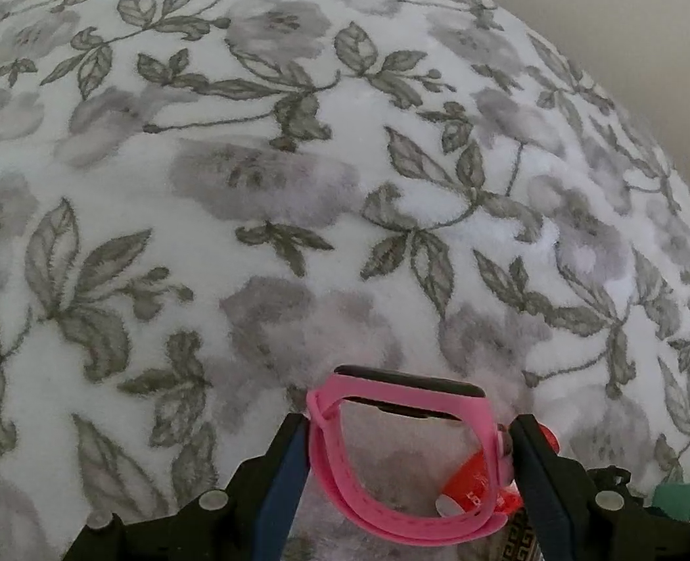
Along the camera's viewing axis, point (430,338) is 158 millimeters out.
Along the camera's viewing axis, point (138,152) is 147 millimeters out.
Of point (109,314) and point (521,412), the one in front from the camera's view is point (109,314).
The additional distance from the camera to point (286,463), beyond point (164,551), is 28 millimeters.
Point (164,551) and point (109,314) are 93 millimeters apart.
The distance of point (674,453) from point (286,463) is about 238 millimeters.
